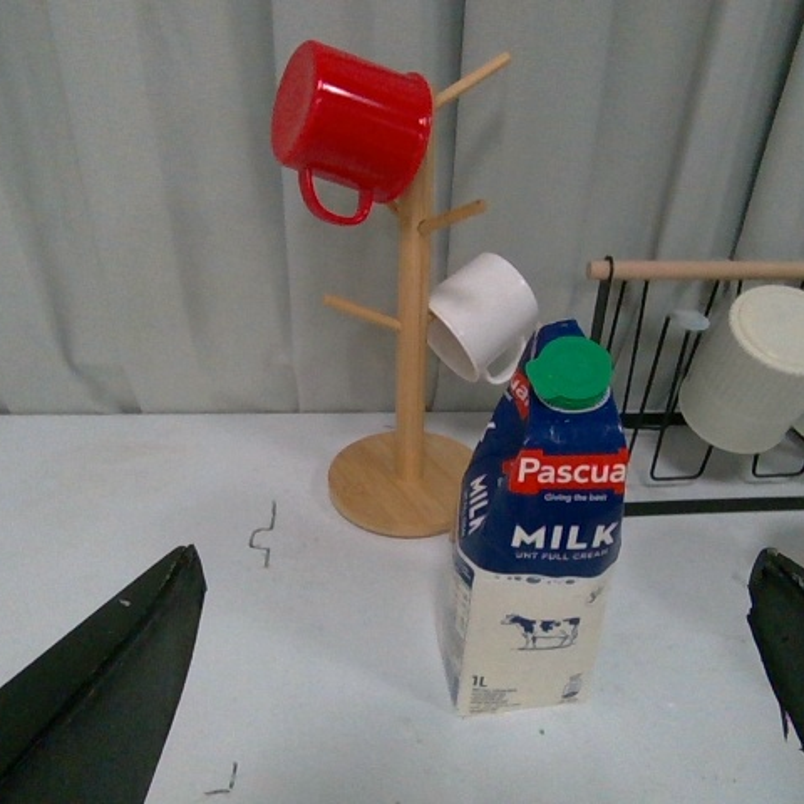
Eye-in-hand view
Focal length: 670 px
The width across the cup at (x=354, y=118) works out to 8.8 cm.
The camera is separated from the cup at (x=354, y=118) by 34.4 cm.
